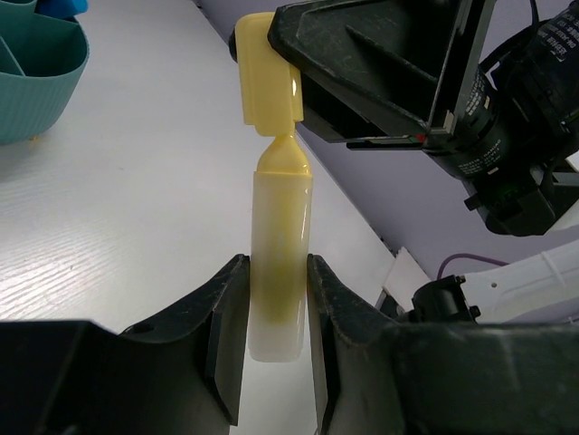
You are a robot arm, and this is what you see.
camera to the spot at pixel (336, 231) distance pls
25.0 in.
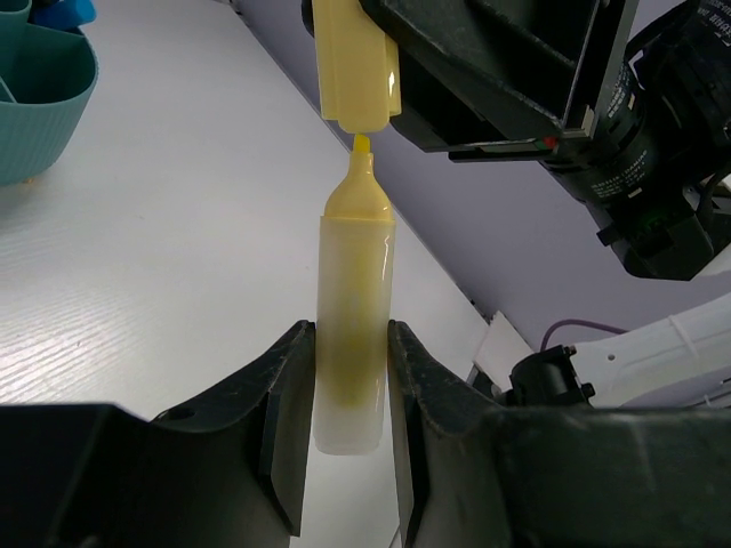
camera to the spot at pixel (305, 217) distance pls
21.9 in.
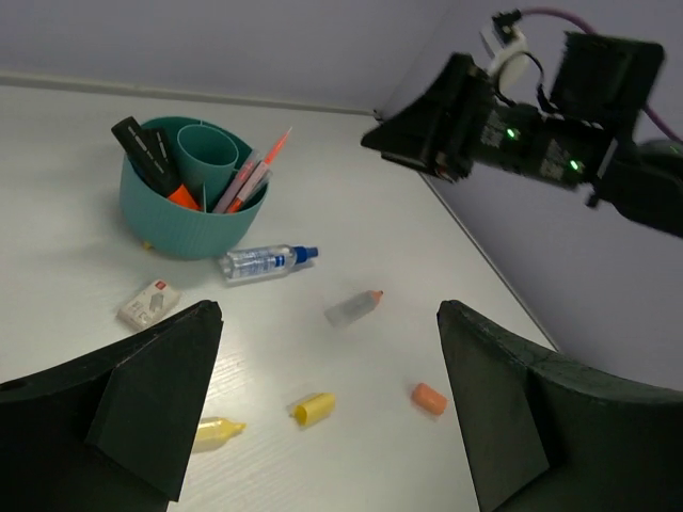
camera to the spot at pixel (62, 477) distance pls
2.7 in.
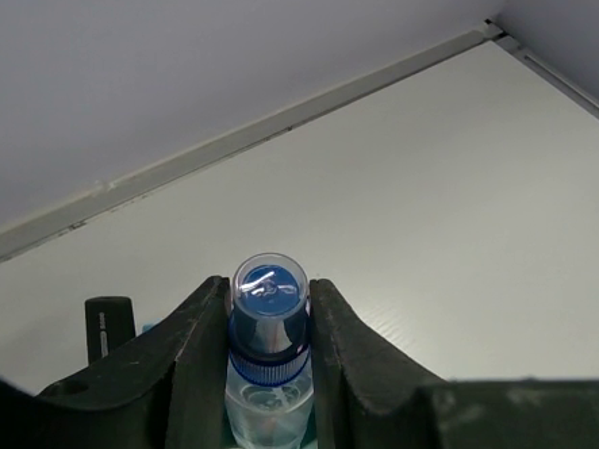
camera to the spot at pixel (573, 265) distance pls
18.4 in.
